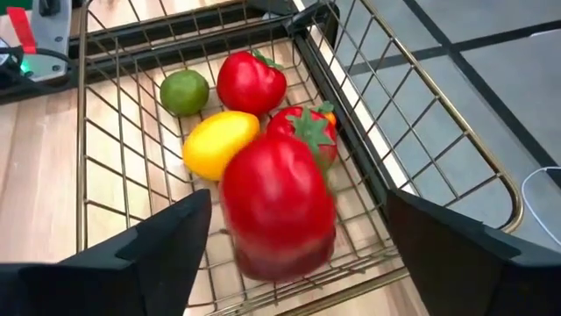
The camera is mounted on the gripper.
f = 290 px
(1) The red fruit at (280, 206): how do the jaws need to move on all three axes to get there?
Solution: left: 10 mm; down: 35 mm; forward: 57 mm
